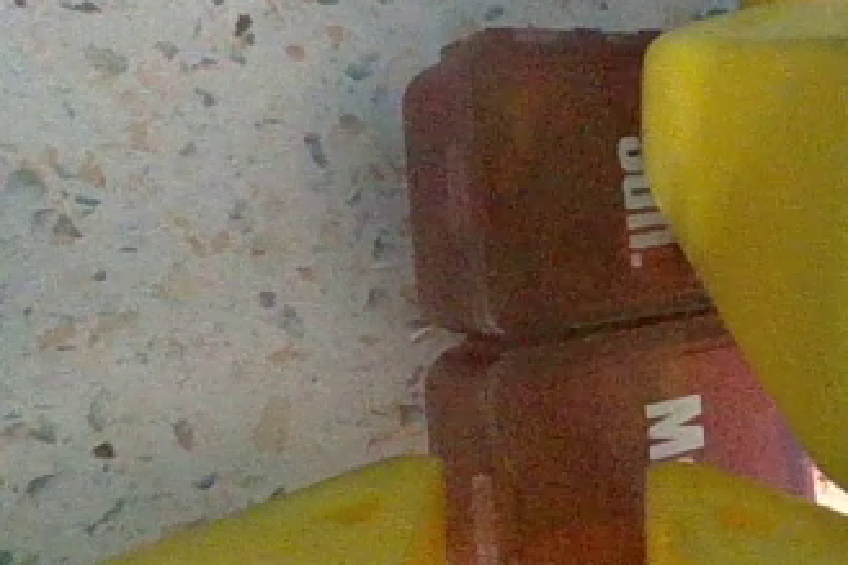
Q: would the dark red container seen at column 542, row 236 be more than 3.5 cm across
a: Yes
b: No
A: b
